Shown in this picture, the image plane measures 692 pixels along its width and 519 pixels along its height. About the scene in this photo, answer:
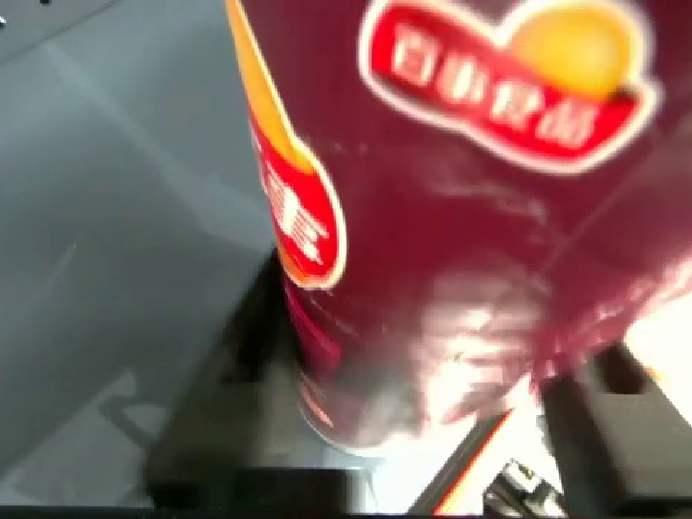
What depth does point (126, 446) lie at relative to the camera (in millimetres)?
164

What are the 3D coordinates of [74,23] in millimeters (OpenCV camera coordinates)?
(-116, -101, 211)

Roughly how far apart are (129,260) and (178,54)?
9.8 cm

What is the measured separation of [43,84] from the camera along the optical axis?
7.97 inches

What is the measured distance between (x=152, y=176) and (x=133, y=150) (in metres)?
0.014

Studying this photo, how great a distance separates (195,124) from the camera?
209mm

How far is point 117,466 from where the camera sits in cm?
16.2

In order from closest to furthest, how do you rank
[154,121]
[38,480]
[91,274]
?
[38,480] < [91,274] < [154,121]

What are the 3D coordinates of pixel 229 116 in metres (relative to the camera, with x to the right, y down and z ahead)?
(-0.051, -0.063, 0.212)

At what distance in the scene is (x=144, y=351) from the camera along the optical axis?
17.5cm

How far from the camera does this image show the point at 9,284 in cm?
17.8

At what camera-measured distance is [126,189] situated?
19.5 centimetres

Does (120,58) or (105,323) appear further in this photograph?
(120,58)

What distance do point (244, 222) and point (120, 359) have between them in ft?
0.223

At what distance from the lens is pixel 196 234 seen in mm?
193

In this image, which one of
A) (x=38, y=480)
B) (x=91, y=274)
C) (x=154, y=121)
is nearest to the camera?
(x=38, y=480)

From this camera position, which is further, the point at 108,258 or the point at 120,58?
the point at 120,58

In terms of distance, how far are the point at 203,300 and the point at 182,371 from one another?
0.088 feet

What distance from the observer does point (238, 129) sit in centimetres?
21.1

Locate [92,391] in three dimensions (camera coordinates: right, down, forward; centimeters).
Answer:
(-8.8, 4.6, 16.9)

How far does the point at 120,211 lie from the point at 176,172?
2.7 cm

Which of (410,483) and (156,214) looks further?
(156,214)
